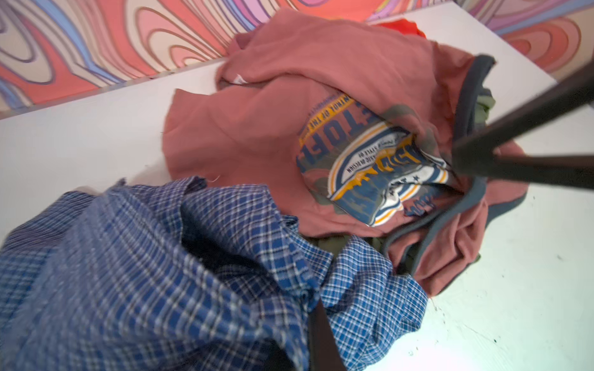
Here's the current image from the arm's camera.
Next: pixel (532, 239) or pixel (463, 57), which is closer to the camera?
The closer one is pixel (463, 57).
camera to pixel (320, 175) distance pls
I'd estimate 256 mm.
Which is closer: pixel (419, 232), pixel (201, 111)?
Pixel (419, 232) is closer to the camera.
